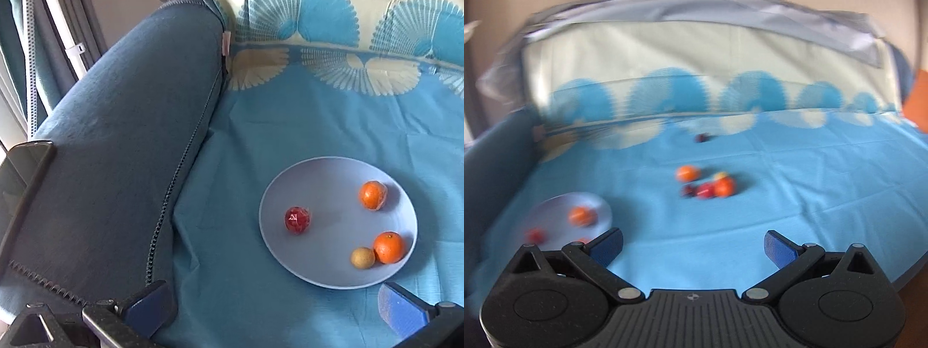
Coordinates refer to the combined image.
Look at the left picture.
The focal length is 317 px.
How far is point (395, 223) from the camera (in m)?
0.39
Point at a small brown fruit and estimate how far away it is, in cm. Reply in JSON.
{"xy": [361, 257], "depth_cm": 34.8}
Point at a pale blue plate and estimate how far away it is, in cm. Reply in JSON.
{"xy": [320, 187], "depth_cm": 42.8}
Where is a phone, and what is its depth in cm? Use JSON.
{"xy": [5, 217], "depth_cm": 21.0}
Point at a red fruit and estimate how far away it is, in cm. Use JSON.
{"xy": [297, 220], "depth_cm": 37.7}
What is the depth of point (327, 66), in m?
0.63
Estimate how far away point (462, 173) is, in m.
0.45
